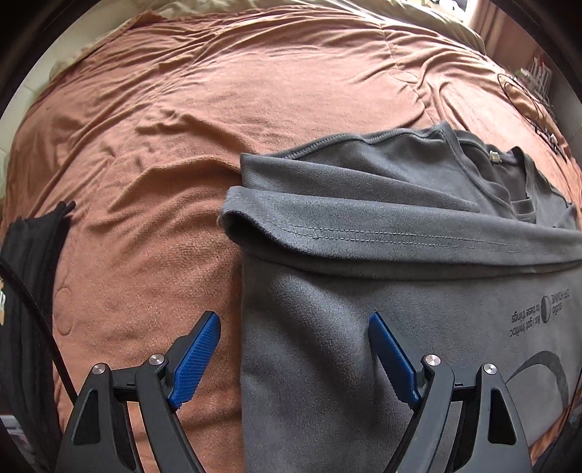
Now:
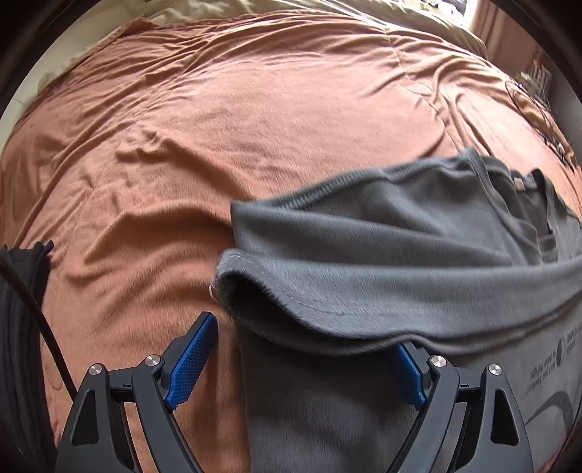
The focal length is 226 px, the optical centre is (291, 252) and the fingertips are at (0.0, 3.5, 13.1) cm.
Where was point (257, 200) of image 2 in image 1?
[260, 154]
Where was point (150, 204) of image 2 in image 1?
[173, 161]
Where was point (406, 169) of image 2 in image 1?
[381, 135]
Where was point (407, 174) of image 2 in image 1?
[381, 138]
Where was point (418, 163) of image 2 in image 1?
[392, 131]
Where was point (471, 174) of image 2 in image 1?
[441, 141]
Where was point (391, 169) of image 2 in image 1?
[369, 135]
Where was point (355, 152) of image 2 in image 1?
[340, 124]
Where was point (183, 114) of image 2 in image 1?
[197, 96]
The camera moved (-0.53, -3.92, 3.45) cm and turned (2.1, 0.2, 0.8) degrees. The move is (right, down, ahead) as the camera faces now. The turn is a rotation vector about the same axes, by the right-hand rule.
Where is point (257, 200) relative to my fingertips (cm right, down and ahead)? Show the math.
In image 1: (260, 154)
Lens distortion: too large to triangulate
Estimated depth ≈ 13.4 cm
Right of the camera = (x - centre x) * depth / focal length = (257 - 291) * 13.4 / 226 = -2.0 cm
Down from the camera = (y - centre y) * depth / focal length = (200 - 252) * 13.4 / 226 = -3.1 cm
From the fingertips = (right, down, depth) - fingertips = (-2.0, -3.1, 13.4) - (0.0, 3.5, 13.1) = (-2.0, -6.6, 0.3) cm
Is that point where the fingertips would close? no
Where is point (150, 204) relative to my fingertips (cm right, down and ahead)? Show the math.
In image 1: (173, 161)
Lens distortion: too large to triangulate
Estimated depth ≈ 13.8 cm
Right of the camera ≈ -10.3 cm
Down from the camera ≈ -3.5 cm
From the fingertips = (right, down, depth) - fingertips = (-10.3, -3.5, 13.8) - (0.0, 3.5, 13.1) = (-10.3, -7.0, 0.7) cm
Is that point where the fingertips would close? no
